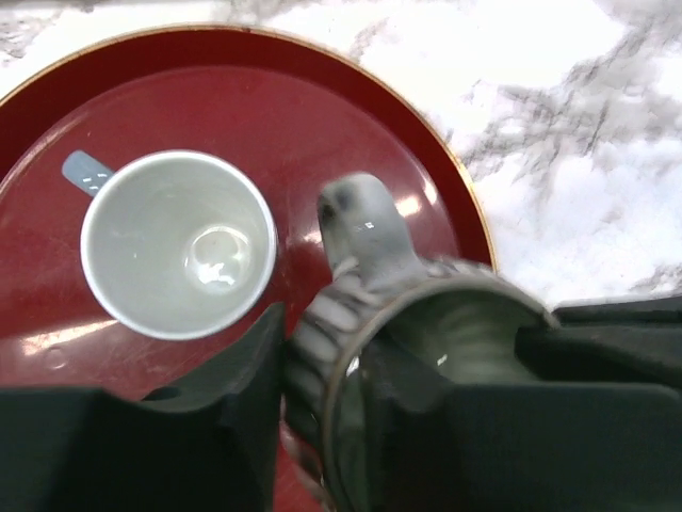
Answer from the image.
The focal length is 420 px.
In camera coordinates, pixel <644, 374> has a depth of 8 centimetres.
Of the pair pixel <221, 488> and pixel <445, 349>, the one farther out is pixel <445, 349>.
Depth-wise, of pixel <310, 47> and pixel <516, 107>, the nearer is pixel <310, 47>.
